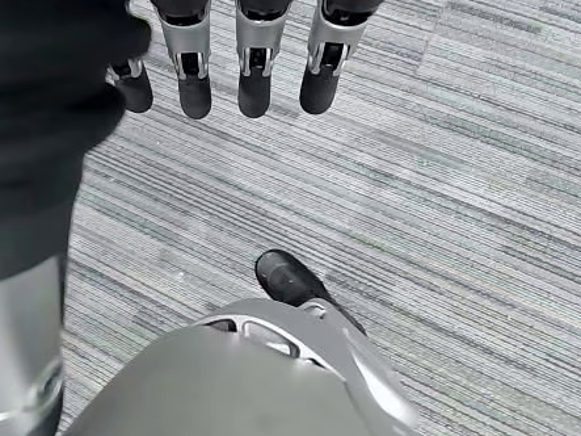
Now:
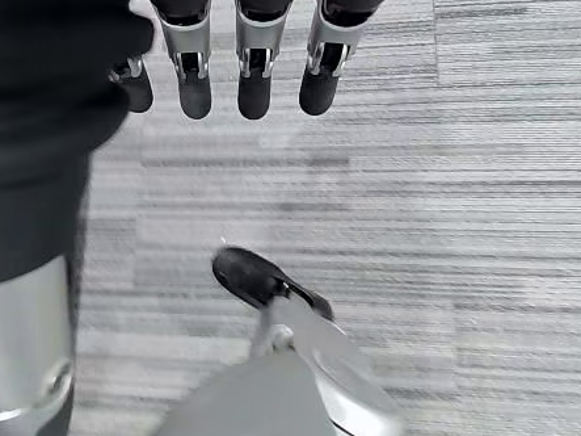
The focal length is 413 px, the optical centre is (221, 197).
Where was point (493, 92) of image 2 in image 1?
[463, 101]
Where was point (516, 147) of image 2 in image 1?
[456, 162]
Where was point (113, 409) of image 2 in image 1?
hidden
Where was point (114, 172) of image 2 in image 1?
hidden
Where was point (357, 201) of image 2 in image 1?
[288, 155]
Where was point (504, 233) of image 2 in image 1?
[404, 234]
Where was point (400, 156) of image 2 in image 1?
[346, 129]
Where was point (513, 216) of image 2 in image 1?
[420, 223]
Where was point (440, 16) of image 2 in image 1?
[451, 5]
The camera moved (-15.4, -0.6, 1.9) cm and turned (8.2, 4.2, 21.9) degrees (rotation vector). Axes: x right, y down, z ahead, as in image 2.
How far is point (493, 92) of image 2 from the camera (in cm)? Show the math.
Match in image 1: (463, 101)
Lens distortion: small
With the camera's turn undone = (463, 101) rotated by (-8.2, -4.2, -21.9) degrees = (379, 91)
Shift in x = 379 - 493 = -114 px
Pixels from centre = 379 - 221 = 158 px
Depth = (focal length * move right - pixels from centre * move ahead) / shift = (413 * (-15.4) - 158 * 1.9) / (-114) = (-6360.2 - 300.2) / (-114) = -6660.4 / (-114) = 58.4 cm
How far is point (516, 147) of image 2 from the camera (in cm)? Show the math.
Match in image 1: (456, 162)
Lens distortion: small
With the camera's turn undone = (456, 162) rotated by (-8.2, -4.2, -21.9) degrees = (398, 145)
Shift in x = 398 - 516 = -118 px
Pixels from centre = 398 - 221 = 177 px
Depth = (focal length * move right - pixels from centre * move ahead) / shift = (413 * (-15.4) - 177 * 1.9) / (-118) = (-6360.2 - 336.3) / (-118) = -6696.5 / (-118) = 56.8 cm
